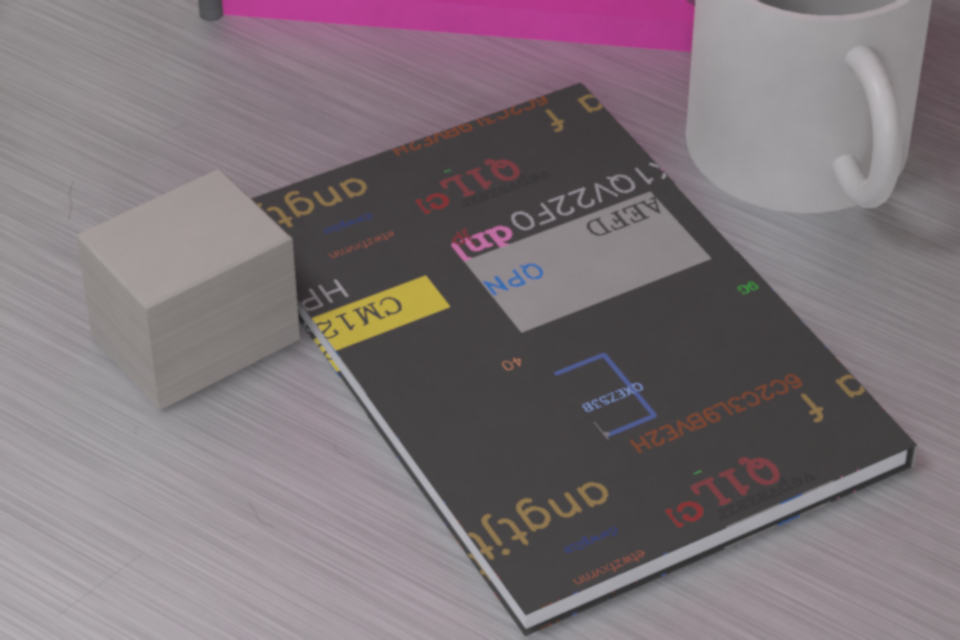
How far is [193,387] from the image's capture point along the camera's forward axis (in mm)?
860

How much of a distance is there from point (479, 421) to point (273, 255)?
3.55 inches

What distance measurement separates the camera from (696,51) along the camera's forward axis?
92.2cm

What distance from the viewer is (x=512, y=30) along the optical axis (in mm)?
1004

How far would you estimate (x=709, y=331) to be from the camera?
868 millimetres

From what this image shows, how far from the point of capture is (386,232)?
906mm

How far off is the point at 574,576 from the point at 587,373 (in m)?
0.091

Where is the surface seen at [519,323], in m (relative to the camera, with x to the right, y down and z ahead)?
(0.014, 0.001, 0.871)

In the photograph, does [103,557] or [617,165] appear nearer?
[103,557]

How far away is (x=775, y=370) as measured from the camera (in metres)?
0.855

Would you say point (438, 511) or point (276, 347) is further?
point (276, 347)

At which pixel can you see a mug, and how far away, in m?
[805,98], 0.892 m

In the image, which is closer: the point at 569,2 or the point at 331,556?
the point at 331,556

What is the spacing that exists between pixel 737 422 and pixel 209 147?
0.812 feet

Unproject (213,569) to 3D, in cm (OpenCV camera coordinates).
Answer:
(-8.6, 8.1, 80.6)

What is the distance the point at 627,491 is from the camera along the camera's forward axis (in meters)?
0.815

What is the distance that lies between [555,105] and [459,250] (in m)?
0.090

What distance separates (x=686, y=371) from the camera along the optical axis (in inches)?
33.64
